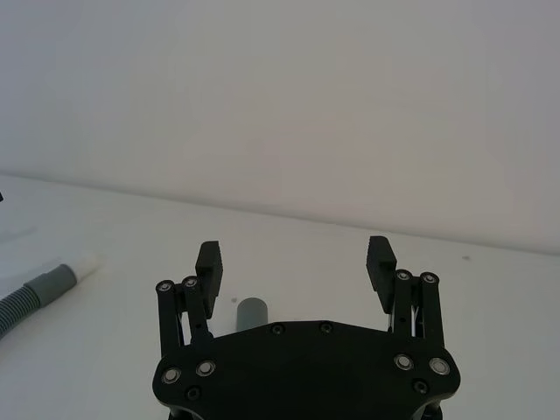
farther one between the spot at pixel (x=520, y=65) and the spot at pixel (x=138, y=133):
the spot at pixel (x=138, y=133)
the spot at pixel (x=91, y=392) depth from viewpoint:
29 cm
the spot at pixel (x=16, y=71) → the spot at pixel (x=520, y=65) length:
72 cm
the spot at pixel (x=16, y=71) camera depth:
54 cm
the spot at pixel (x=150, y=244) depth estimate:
47 cm
